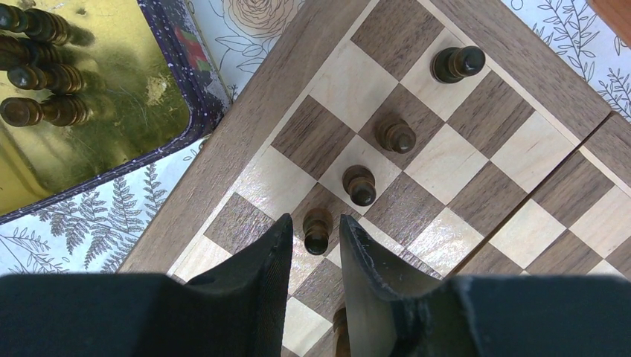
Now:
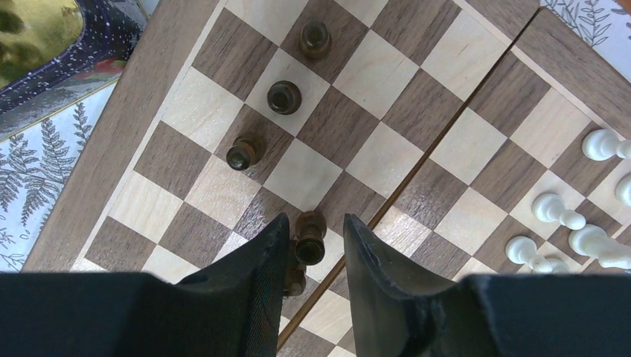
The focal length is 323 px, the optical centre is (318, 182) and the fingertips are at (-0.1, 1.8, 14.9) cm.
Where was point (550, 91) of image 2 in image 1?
[613, 188]
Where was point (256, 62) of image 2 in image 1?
[333, 145]
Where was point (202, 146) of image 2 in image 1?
[271, 218]
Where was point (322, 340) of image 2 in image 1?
out of view
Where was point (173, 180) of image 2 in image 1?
[239, 246]
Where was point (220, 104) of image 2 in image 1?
[294, 181]
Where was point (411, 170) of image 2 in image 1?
[470, 252]
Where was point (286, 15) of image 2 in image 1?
[367, 106]
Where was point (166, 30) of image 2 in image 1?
[250, 111]
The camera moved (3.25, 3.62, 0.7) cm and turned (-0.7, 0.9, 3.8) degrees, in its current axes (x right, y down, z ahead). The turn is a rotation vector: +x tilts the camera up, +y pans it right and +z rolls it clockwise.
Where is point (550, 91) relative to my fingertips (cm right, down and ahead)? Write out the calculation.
Match in image 1: (613, 188)
Lens distortion: small
Corrected for the turn = (613, 188) rotated by (0.7, -0.9, -3.8) degrees = (604, 165)
Shift in y = 165 - 91 = 74 px
Pixels from centre = 165 - 182 = -17 px
Depth = (focal length * move down - pixels from centre * move ahead) / shift = (323 * 3.62 - (-17) * 0.7) / 74 = (1169.26 - (-11.9)) / 74 = 1181.16 / 74 = 16.0 cm
Right of the camera: about 11.7 cm
Down from the camera: about -4.6 cm
From the fingertips = (right, down, depth) - fingertips = (11.7, -4.6, 16.0) - (-0.1, 1.8, 14.9) = (11.8, -6.4, 1.1) cm
Would the fingertips close on that exact spot? no
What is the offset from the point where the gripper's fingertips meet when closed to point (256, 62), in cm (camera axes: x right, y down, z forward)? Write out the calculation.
Match in image 1: (333, 145)
Lens distortion: small
Corrected for the turn = (333, 145) rotated by (0.7, -0.9, -3.8) degrees = (325, 140)
Shift in y = 140 - 62 = 78 px
Pixels from centre = 140 - 182 = -42 px
Depth = (focal length * move down - pixels from centre * move ahead) / shift = (323 * 3.62 - (-42) * 0.7) / 78 = (1169.26 - (-29.4)) / 78 = 1198.66 / 78 = 15.4 cm
Right of the camera = (x - centre x) * depth / focal length = (256 - 318) * 15.4 / 323 = -3.0 cm
Down from the camera = (y - centre y) * depth / focal length = (62 - 182) * 15.4 / 323 = -5.7 cm
From the fingertips = (right, down, depth) - fingertips = (-3.0, -5.7, 15.4) - (-0.1, 1.8, 14.9) = (-2.9, -7.5, 0.5) cm
Would the fingertips close on that exact spot? no
